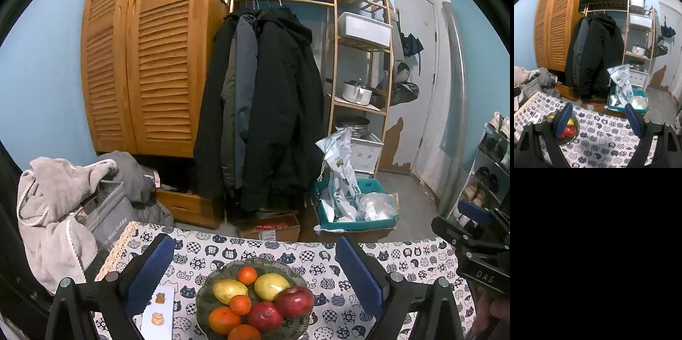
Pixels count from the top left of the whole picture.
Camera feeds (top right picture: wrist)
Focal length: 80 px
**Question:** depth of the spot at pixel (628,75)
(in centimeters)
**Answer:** 67 centimeters

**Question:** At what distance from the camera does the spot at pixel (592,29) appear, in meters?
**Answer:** 0.53 meters

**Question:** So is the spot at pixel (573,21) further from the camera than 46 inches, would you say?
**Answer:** no

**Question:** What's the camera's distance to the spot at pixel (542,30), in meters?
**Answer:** 0.68 meters

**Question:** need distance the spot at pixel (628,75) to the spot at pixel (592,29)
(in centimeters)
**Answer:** 50 centimeters

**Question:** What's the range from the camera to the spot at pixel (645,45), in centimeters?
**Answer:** 82 centimeters

